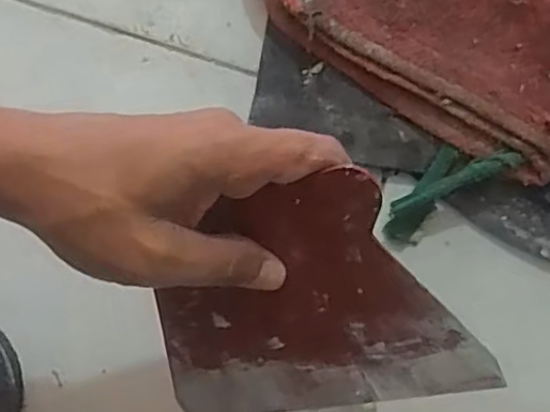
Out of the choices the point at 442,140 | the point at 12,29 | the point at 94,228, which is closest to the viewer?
the point at 94,228

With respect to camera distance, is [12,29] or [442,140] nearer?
[442,140]

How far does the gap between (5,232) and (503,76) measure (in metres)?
0.342

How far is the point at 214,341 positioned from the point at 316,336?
0.178ft

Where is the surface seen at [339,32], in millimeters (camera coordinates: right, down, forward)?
(43, -115, 428)

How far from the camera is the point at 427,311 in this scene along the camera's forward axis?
0.935 ft

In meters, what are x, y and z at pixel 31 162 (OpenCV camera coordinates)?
(-0.092, -0.017, 0.257)

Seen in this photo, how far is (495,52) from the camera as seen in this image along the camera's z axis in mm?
431

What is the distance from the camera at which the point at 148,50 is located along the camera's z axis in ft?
1.538

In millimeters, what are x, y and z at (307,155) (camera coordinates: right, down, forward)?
(13, -20, 261)

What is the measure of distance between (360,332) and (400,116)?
0.596 ft

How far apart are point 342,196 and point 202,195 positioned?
5.6 centimetres

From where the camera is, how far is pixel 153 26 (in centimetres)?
47.0

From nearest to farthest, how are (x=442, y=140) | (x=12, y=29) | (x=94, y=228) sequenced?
(x=94, y=228)
(x=442, y=140)
(x=12, y=29)

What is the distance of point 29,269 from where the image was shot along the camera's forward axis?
0.437 metres

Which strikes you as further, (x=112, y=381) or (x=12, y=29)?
(x=12, y=29)

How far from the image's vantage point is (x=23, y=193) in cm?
25.9

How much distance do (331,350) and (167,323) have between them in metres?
0.084

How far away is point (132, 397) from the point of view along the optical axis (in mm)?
422

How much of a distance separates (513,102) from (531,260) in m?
0.106

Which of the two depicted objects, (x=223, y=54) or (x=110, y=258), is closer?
(x=110, y=258)

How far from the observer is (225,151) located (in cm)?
25.3

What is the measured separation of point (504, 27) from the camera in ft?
1.429
